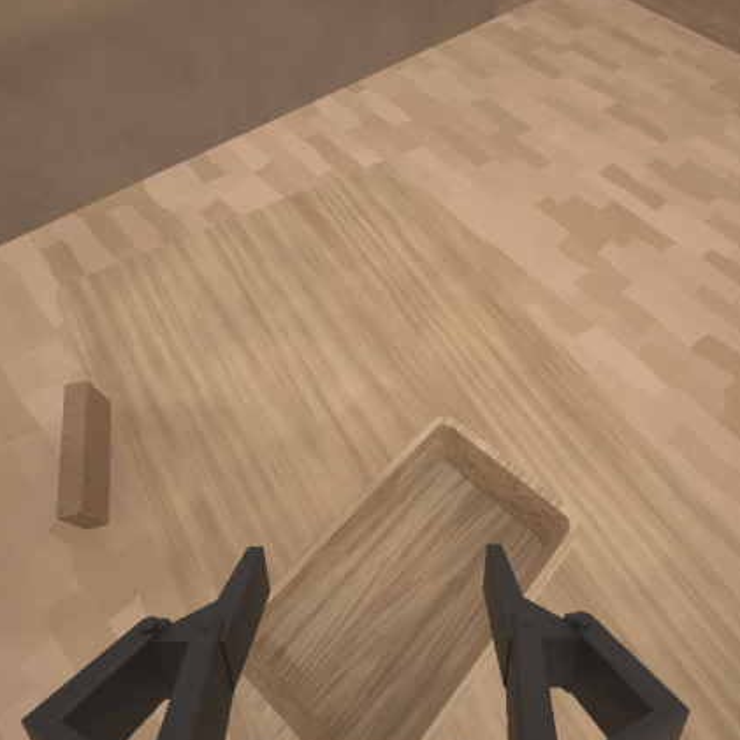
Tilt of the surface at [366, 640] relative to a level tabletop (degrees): 0 deg
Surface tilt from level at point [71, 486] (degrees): 0 deg
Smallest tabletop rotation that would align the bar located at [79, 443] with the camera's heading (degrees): 8 deg
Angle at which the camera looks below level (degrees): 58 deg
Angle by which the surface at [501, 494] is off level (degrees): 89 deg
